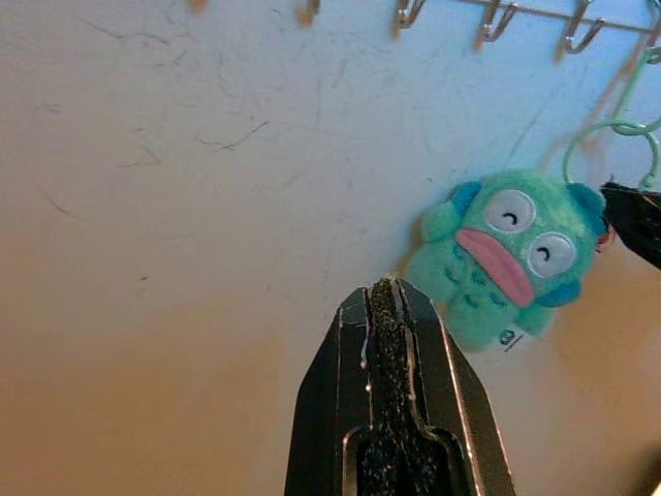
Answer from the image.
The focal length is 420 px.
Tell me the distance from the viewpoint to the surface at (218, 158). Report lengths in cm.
Roughly 19.1 cm.
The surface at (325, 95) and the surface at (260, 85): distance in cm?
Roughly 2.9 cm.
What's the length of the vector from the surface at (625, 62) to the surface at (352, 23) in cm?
Roughly 13.3 cm.
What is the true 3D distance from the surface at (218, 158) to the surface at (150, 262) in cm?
Roughly 6.5 cm.
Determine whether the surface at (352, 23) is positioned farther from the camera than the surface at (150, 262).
Nope.
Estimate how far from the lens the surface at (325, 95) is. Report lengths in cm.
Roughly 18.6 cm.
